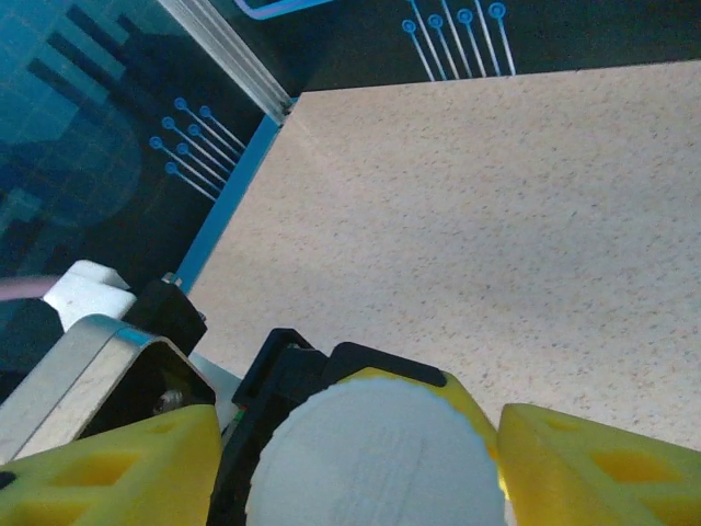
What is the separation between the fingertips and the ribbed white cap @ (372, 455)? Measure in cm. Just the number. 2.1
